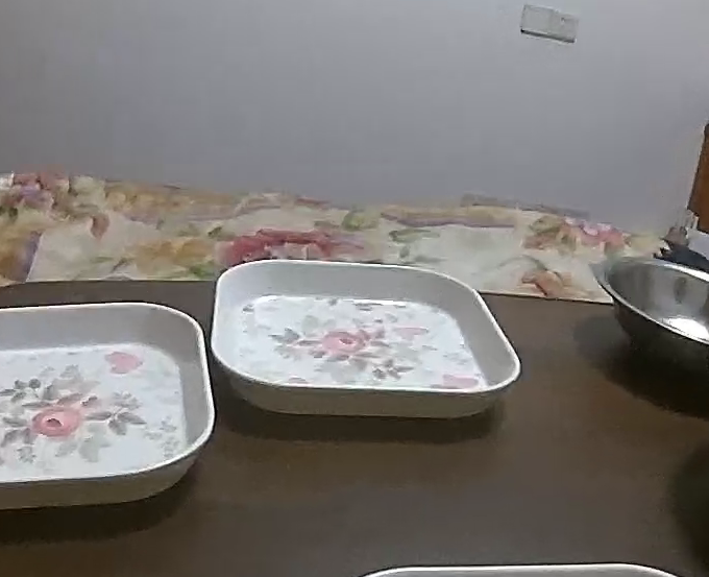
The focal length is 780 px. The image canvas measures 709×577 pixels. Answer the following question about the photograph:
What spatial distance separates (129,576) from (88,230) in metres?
1.075

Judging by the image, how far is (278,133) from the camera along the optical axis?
211.6 cm

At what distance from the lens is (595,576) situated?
0.745 ft

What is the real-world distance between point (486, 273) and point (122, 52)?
1.251m

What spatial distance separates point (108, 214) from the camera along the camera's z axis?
1310mm

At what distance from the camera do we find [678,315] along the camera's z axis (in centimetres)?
47.4

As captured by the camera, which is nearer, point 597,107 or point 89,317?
point 89,317

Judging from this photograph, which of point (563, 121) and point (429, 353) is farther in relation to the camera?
point (563, 121)

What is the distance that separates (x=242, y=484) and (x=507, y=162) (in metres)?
2.029

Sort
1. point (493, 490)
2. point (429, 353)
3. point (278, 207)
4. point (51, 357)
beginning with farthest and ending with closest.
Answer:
point (278, 207) → point (429, 353) → point (51, 357) → point (493, 490)

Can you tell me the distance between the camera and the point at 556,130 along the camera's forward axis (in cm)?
218.1

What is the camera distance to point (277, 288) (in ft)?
1.474

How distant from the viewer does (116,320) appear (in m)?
0.376

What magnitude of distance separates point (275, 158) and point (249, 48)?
31.9cm

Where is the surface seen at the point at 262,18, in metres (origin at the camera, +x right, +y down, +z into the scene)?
(-0.239, -0.734, 1.992)

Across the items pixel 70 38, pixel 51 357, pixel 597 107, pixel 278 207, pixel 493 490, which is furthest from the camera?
pixel 597 107

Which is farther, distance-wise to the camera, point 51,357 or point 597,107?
point 597,107

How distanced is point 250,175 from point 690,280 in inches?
69.51

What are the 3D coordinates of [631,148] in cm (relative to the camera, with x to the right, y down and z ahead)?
(80.9, -45.0, 221.4)

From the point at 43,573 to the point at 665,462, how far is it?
10.80 inches

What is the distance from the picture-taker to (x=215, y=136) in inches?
82.58

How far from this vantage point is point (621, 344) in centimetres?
46.1

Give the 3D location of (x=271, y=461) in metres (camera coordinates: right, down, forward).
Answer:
(-0.033, 0.069, 0.305)
